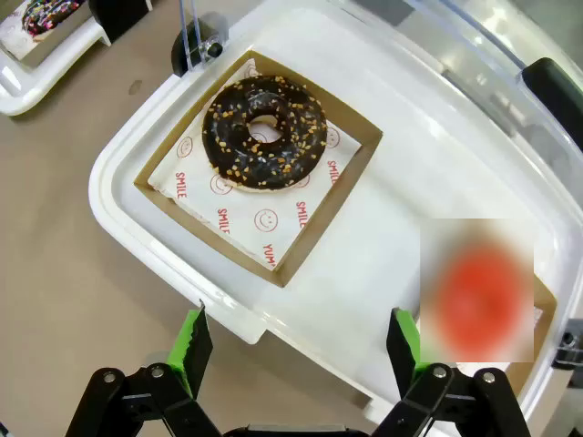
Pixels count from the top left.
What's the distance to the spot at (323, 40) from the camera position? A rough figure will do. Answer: 28 centimeters
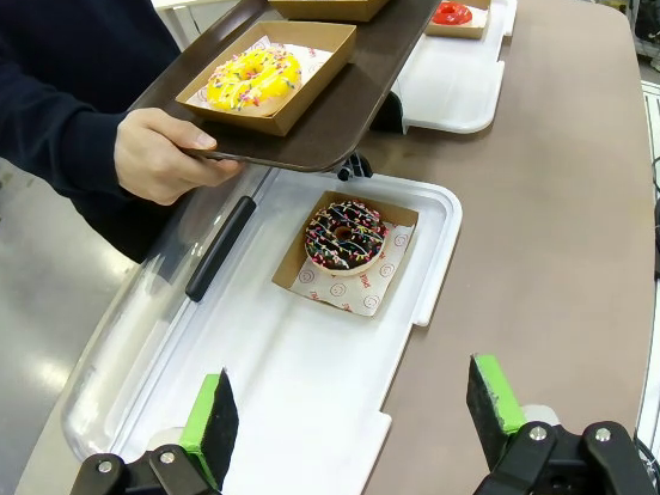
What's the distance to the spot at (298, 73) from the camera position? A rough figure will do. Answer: 38 centimeters
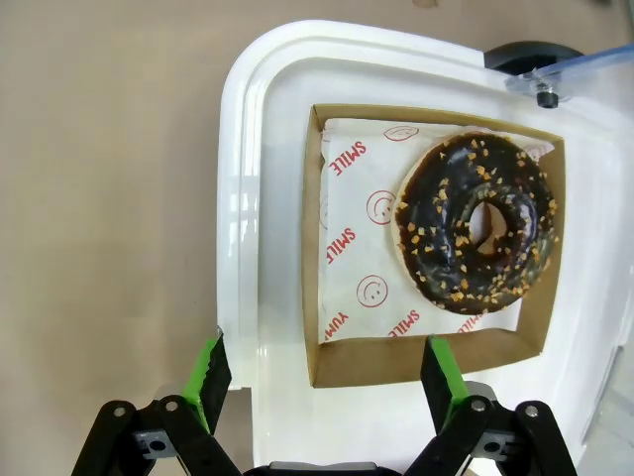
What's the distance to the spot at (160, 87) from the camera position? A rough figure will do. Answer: 16 centimeters
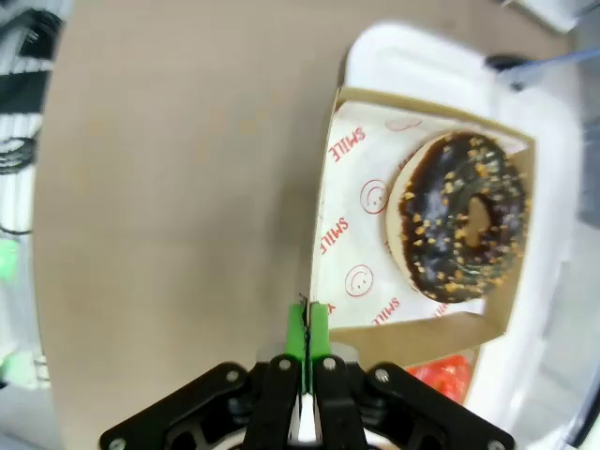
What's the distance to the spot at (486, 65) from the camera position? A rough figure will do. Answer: 25 centimeters
